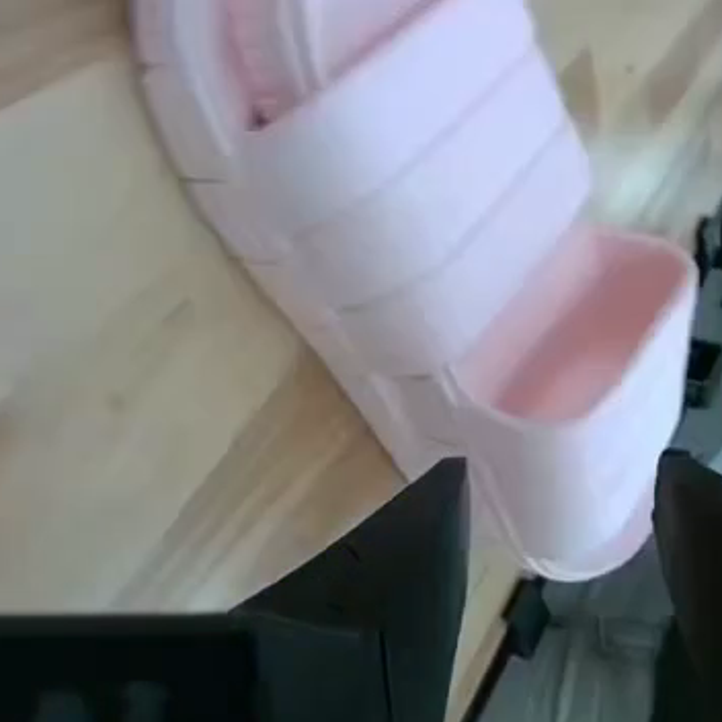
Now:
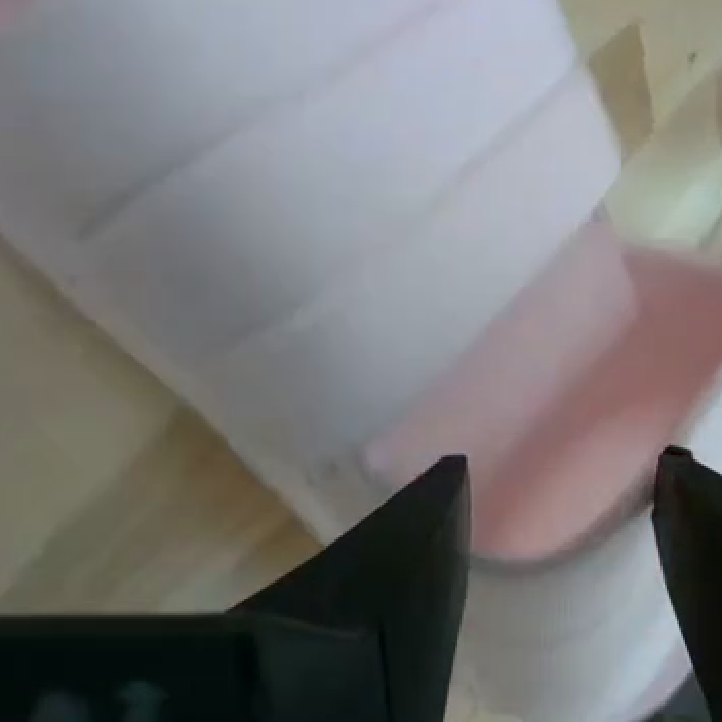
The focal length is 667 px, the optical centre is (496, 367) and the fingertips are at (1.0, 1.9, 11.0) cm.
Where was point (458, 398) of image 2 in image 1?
[497, 335]
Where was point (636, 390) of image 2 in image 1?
[603, 329]
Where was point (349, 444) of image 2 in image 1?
[440, 363]
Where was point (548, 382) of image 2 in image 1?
[545, 325]
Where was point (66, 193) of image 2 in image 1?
[288, 213]
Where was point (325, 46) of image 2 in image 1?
[435, 124]
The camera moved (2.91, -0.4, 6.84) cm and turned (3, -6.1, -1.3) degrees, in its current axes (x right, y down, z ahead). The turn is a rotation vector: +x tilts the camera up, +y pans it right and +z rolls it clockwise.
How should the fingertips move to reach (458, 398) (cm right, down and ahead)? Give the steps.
Match in image 1: (497, 335)
Lens distortion: small
Without the rotation = (497, 335) rotated by (-3, 6.1, 1.3) degrees = (569, 371)
Parallax in x = 569 - 458 = 111 px
Pixels from centre = 569 - 496 = 73 px
Depth = (focal length × move right - pixels from centre × move ahead) / parallax = (667 × 2.91 - 73 × 6.84) / 111 = (1940.97 - 499.32) / 111 = 1441.65 / 111 = 13.0 cm
Right of the camera = (x - centre x) × depth / focal length = (458 - 496) × 13.0 / 667 = -0.7 cm
Down from the camera = (y - centre y) × depth / focal length = (398 - 367) × 13.0 / 667 = 0.6 cm
From the fingertips = (right, down, depth) - fingertips = (-0.7, 0.6, 13.0) - (1.0, 1.9, 11.0) = (-1.7, -1.3, 2.0) cm
Between the fingers? no
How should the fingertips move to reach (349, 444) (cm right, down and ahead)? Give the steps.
Match in image 1: (440, 363)
Lens distortion: small
Without the rotation = (440, 363) rotated by (-3, 6.1, 1.3) degrees = (511, 397)
Parallax in x = 511 - 349 = 162 px
Pixels from centre = 511 - 496 = 15 px
Depth = (focal length × move right - pixels from centre × move ahead) / parallax = (667 × 2.91 - 15 × 6.84) / 162 = (1940.97 - 102.6) / 162 = 1838.37 / 162 = 11.3 cm
Right of the camera = (x - centre x) × depth / focal length = (349 - 496) × 11.3 / 667 = -2.5 cm
Down from the camera = (y - centre y) × depth / focal length = (444 - 367) × 11.3 / 667 = 1.3 cm
From the fingertips = (right, down, depth) - fingertips = (-2.5, 1.3, 11.3) - (1.0, 1.9, 11.0) = (-3.5, -0.6, 0.3) cm
Between the fingers? maybe
